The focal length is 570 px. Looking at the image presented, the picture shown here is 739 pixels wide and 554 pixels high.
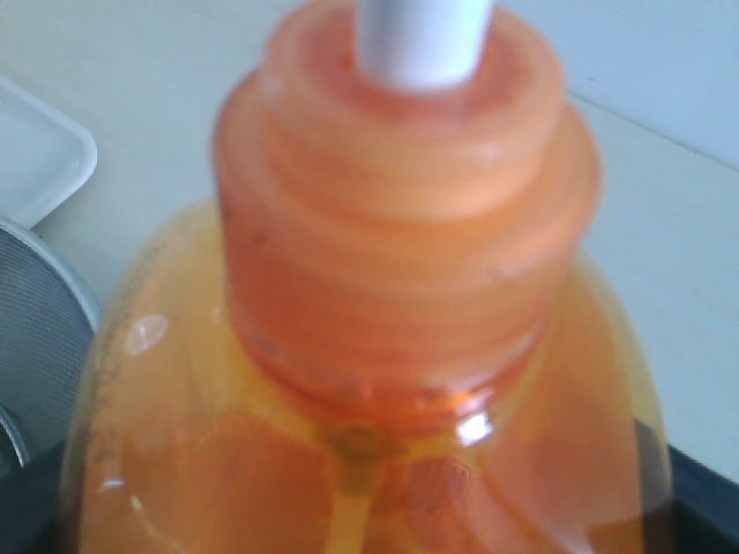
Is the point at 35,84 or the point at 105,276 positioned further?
the point at 35,84

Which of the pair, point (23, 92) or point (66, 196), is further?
point (23, 92)

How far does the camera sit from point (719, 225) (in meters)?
0.356

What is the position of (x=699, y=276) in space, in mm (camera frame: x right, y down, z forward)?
(193, 13, 334)

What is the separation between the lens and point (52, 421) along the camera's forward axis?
0.230 metres

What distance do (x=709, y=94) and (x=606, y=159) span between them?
0.068 meters

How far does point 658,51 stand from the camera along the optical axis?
34.8 cm

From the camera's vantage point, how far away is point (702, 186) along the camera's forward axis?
14.64 inches

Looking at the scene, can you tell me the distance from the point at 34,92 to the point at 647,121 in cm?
40.0

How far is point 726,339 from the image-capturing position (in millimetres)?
313

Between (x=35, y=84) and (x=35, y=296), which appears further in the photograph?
(x=35, y=84)

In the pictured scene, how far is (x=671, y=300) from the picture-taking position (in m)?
0.323

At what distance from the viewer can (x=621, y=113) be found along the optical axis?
392mm

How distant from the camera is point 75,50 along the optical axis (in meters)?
0.388

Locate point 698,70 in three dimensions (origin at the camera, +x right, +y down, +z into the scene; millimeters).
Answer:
(198, -110, 344)

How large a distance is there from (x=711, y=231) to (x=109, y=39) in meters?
0.415

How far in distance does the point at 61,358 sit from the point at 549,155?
0.980ft
